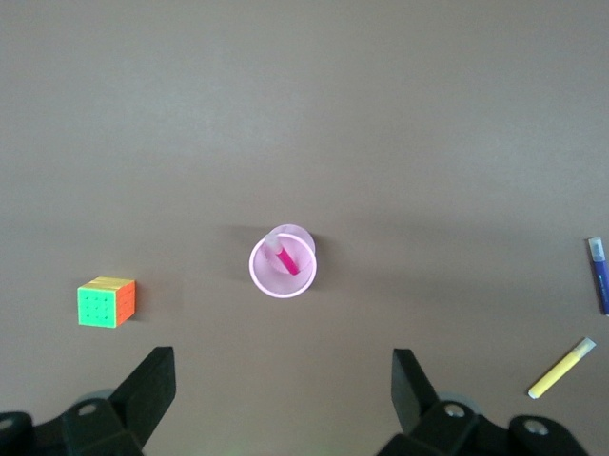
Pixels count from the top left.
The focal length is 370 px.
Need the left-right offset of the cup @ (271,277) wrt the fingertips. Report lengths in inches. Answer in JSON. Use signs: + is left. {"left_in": 1.7}
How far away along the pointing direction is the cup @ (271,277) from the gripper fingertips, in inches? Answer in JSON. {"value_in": 15.1}
